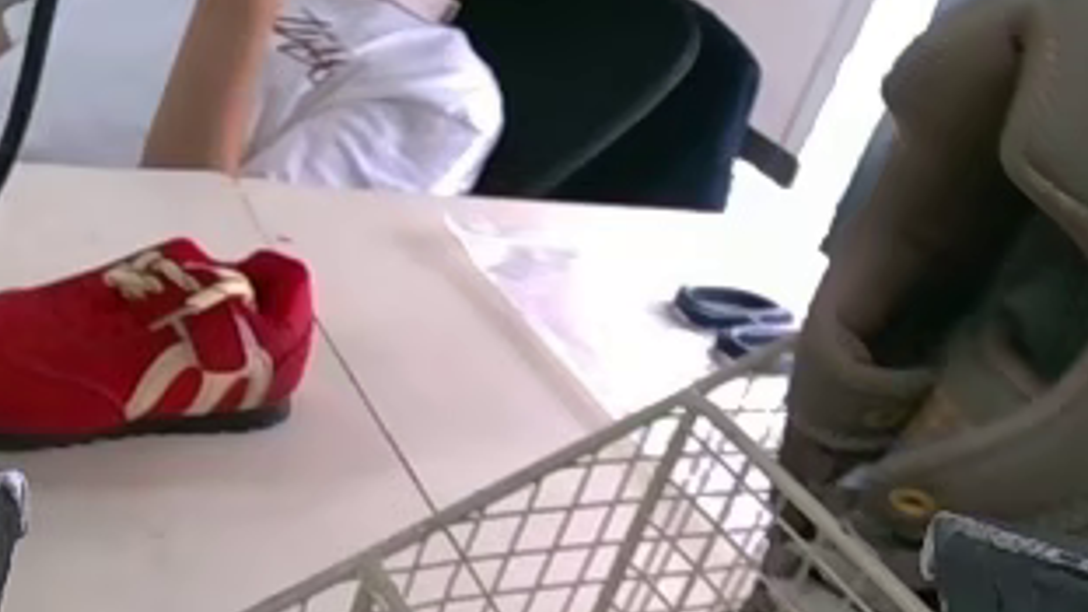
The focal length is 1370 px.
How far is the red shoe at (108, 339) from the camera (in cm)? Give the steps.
True span ≈ 6.4 cm
Edge pixels: (103, 270), (116, 434)
Span in pixels = √((116 − 103)² + (434 − 270)²) = 165 px
Depth = focal length × true span ÷ span in pixels = 1370 × 6.4 ÷ 165 = 53.1 cm
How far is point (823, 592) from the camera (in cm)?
26.7
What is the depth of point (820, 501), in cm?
26.1
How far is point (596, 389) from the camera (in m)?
0.70
